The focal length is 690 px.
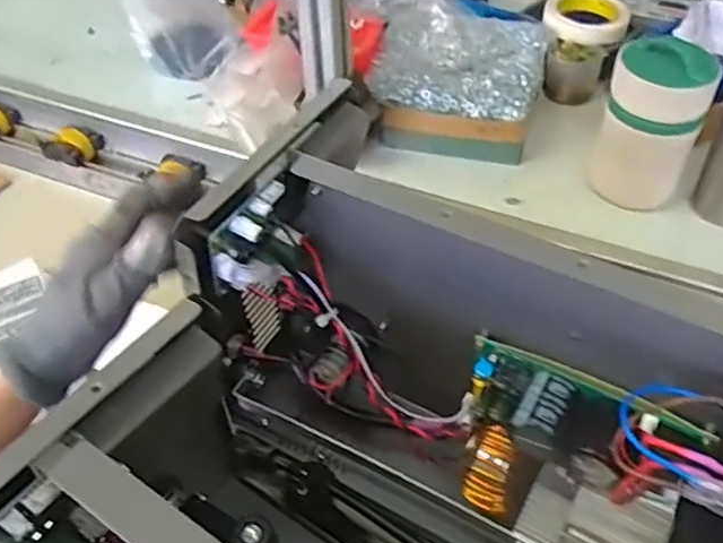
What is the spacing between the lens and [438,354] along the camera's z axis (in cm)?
52.4

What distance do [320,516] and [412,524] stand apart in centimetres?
6.7

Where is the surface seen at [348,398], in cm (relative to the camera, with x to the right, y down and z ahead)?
(-0.8, 9.1, 50.6)

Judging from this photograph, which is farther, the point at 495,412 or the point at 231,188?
the point at 495,412

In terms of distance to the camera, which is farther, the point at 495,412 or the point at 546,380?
the point at 495,412

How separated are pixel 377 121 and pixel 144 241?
1.416ft

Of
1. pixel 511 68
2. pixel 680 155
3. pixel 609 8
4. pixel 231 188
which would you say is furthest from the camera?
pixel 609 8

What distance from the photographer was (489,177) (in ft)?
2.534

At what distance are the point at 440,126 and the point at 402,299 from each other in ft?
1.087

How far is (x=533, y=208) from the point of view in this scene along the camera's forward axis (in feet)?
2.448

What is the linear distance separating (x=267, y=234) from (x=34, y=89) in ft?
2.137

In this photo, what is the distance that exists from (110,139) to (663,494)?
0.762m

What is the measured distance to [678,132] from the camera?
0.671m

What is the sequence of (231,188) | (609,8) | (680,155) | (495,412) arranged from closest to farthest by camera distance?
1. (231,188)
2. (495,412)
3. (680,155)
4. (609,8)

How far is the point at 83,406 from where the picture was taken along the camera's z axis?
1.003ft

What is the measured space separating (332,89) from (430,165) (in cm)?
33.9

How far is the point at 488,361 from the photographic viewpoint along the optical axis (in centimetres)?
44.7

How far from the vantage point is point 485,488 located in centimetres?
46.8

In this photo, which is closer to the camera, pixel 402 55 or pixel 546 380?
pixel 546 380

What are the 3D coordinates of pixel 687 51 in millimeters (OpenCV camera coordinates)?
(307, -207, 626)

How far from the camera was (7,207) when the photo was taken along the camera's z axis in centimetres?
90.2

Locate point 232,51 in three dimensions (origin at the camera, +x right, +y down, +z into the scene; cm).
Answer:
(-16.1, -27.7, 87.0)

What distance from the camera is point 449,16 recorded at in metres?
0.814
